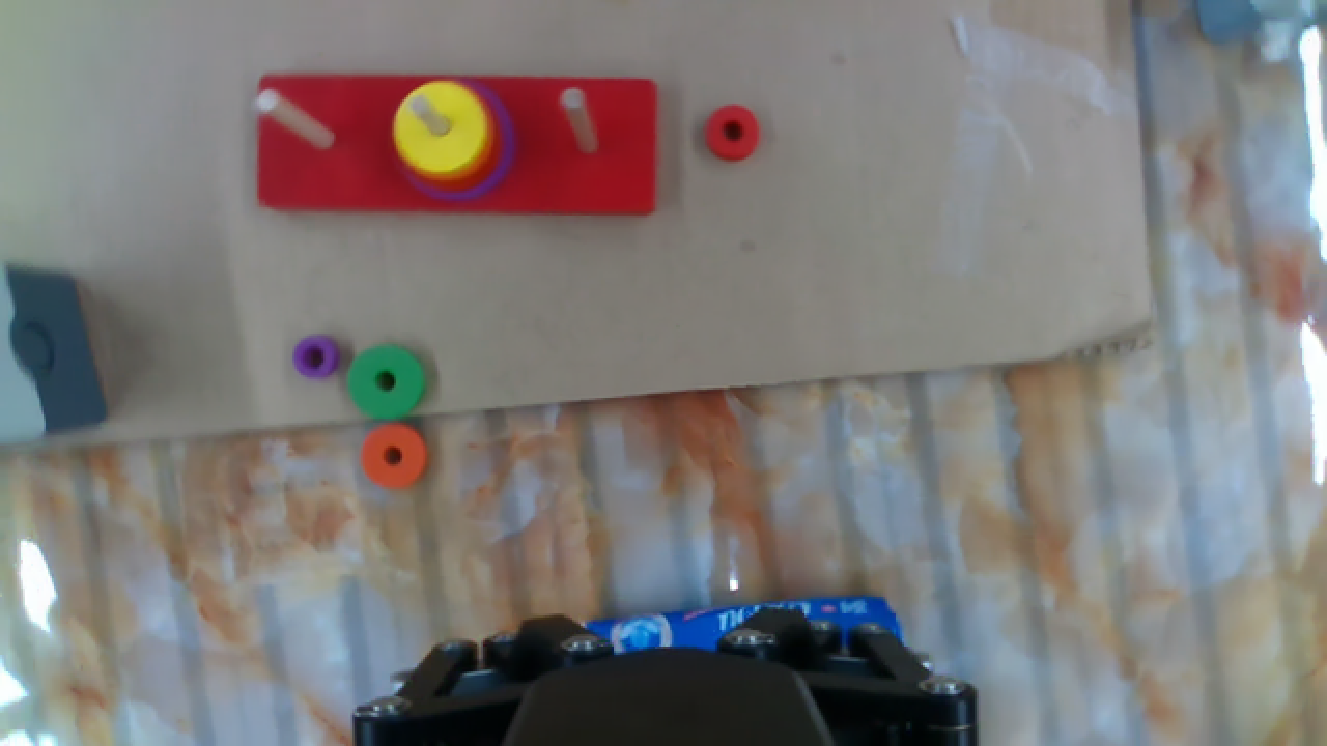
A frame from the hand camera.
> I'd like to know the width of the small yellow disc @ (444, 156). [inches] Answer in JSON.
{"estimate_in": 1.6}
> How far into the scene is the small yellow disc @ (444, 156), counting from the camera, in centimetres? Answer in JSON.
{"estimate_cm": 38.9}
